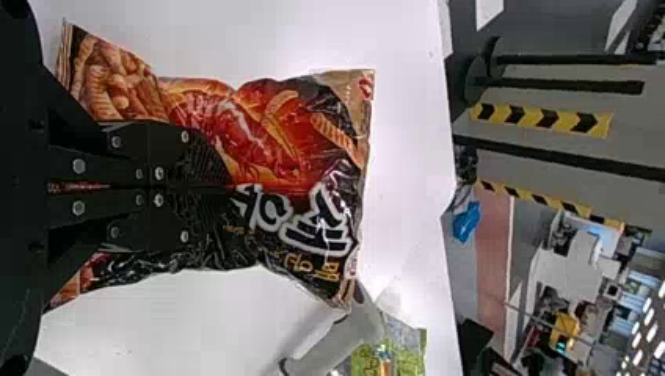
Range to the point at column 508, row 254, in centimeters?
419.5
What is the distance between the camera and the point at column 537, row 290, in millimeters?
6411
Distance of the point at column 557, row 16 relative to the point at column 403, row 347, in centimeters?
385.2
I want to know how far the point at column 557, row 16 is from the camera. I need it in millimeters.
3253
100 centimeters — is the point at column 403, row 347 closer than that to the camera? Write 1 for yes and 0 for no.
1
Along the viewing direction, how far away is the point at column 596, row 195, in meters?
2.118
